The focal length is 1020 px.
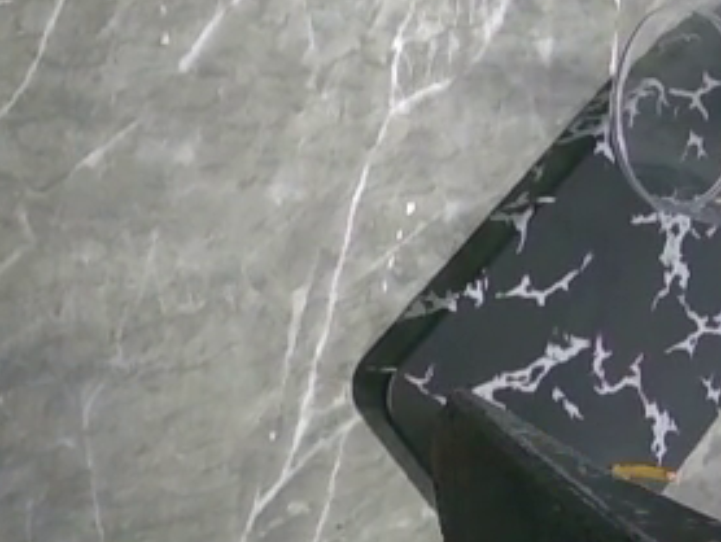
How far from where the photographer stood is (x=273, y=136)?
13.32 inches

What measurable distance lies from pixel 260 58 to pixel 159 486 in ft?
0.471

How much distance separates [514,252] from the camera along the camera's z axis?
38.0cm

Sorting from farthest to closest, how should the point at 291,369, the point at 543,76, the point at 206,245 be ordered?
the point at 543,76 > the point at 291,369 > the point at 206,245

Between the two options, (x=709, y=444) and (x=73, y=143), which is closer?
(x=73, y=143)

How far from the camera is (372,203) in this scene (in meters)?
0.365

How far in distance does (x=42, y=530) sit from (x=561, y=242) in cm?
21.3

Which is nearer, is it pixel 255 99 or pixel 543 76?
pixel 255 99

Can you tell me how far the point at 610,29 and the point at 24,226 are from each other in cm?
25.4

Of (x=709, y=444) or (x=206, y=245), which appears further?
(x=709, y=444)

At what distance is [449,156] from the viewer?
384 mm

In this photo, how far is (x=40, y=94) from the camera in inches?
11.39

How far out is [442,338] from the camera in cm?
36.3

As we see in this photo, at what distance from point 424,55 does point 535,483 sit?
0.279 metres

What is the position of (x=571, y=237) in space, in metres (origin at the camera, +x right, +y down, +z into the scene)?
(0.076, -0.012, 0.397)

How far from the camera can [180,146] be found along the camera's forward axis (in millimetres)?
318

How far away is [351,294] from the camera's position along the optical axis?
1.190 feet

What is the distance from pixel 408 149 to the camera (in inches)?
14.66

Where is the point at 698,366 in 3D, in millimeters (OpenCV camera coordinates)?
(136, 40, 447)

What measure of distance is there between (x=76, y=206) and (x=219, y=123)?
2.19 inches

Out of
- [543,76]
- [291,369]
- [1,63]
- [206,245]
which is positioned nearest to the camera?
[1,63]

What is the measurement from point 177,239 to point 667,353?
21.7cm

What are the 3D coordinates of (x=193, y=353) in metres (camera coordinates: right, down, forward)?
(-0.055, 0.027, 0.327)
